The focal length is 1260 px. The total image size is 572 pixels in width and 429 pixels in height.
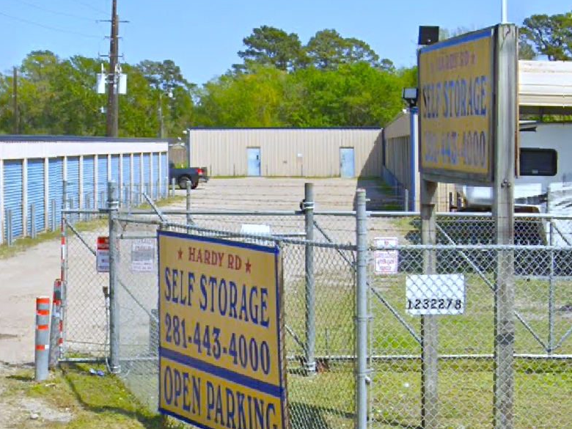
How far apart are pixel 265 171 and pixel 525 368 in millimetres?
57171

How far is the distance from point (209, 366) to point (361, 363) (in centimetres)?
239

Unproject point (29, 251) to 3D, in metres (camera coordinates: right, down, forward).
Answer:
(-6.21, 0.89, 30.64)

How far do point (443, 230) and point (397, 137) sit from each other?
1248 inches

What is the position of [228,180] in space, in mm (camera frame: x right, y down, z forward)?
(-3094, -1843, 68219)

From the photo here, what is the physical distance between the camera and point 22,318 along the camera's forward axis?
62.1ft

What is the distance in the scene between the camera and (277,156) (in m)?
71.0

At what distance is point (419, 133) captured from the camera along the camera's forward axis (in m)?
11.3

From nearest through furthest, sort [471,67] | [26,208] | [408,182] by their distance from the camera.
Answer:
1. [471,67]
2. [26,208]
3. [408,182]

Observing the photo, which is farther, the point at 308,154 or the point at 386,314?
the point at 308,154

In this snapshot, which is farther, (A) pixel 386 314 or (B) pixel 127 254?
(A) pixel 386 314

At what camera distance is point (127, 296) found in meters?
14.2

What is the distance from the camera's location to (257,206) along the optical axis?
48.0 metres

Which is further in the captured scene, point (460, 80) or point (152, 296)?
point (152, 296)

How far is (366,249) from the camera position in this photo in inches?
332

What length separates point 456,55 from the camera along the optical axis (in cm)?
1022

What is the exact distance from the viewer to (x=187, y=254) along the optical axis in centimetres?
1068

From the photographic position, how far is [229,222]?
38.0 m

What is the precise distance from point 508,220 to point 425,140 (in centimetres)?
227

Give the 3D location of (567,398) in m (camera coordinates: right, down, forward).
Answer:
(2.76, 1.81, 12.34)

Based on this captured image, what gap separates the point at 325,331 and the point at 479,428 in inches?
148

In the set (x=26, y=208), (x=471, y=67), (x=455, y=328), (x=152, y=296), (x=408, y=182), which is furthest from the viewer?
(x=408, y=182)

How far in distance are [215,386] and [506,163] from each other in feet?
9.97
